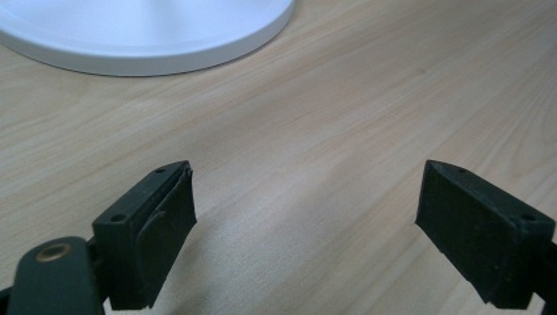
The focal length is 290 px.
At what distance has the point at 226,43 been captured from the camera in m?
0.162

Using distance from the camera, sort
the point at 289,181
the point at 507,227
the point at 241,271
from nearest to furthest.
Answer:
the point at 507,227 < the point at 241,271 < the point at 289,181

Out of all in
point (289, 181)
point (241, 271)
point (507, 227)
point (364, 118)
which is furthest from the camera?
point (364, 118)

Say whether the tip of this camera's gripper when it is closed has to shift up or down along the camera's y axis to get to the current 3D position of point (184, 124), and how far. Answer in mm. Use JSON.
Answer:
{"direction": "up", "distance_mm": 24}

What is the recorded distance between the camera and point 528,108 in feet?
0.607

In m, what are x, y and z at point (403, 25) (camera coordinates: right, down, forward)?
(0.096, -0.102, 0.218)

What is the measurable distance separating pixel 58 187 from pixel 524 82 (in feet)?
0.939

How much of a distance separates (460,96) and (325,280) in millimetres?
149

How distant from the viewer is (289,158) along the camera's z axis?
0.464 feet

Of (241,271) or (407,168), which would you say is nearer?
(241,271)

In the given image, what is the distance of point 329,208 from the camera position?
130mm

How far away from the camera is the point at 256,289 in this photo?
0.355 ft

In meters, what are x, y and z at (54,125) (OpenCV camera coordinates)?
(-0.106, -0.015, 0.133)

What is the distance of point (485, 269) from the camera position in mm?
68

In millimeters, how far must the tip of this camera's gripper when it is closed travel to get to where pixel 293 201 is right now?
20

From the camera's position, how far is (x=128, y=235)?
0.201 feet

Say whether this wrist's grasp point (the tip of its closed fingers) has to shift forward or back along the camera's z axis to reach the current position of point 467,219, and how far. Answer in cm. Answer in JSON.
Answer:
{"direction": "back", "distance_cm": 4.0}

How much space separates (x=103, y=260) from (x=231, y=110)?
102 mm

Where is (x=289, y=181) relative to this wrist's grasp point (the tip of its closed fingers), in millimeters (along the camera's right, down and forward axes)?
(-4, 4, 21)

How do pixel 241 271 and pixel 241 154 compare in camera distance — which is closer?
pixel 241 271

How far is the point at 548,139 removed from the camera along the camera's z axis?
17.2cm

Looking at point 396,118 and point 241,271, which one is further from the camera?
point 396,118

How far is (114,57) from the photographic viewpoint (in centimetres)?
14.5

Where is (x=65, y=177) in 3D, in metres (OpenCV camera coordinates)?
(-0.091, 0.009, 0.121)

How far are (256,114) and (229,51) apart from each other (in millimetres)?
44

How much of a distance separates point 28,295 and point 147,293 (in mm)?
23

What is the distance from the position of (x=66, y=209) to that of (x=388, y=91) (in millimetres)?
177
